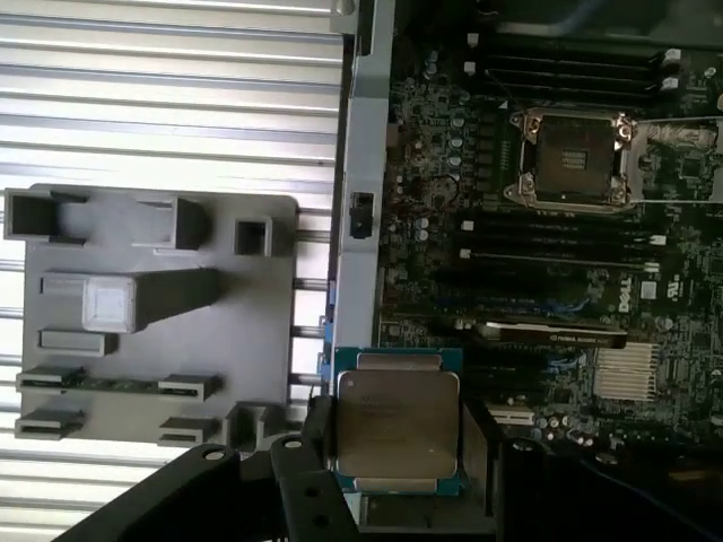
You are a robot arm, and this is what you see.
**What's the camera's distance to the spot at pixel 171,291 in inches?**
10.7 inches.

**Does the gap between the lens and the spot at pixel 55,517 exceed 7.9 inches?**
Yes.

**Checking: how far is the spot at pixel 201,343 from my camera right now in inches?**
14.3 inches.

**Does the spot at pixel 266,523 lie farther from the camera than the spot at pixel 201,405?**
No.

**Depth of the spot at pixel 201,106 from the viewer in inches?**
14.2 inches.

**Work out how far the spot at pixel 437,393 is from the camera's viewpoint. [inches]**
6.1 inches.

